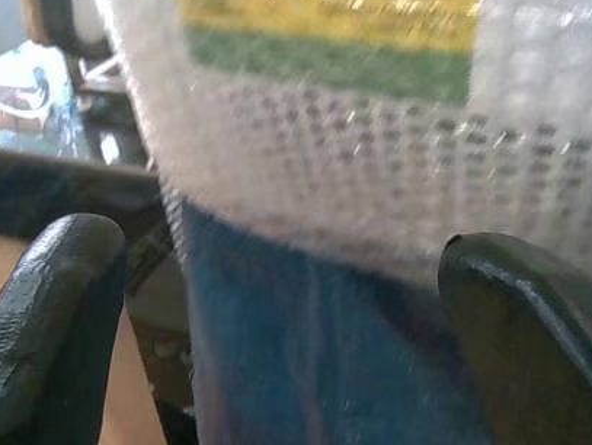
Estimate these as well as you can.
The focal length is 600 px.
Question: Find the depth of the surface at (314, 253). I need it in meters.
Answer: 0.218 meters, roughly.

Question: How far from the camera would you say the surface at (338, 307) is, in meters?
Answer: 0.233 meters, roughly.

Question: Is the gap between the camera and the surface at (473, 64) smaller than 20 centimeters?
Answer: Yes.

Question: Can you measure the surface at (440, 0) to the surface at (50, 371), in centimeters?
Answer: It's about 11.1 centimeters.

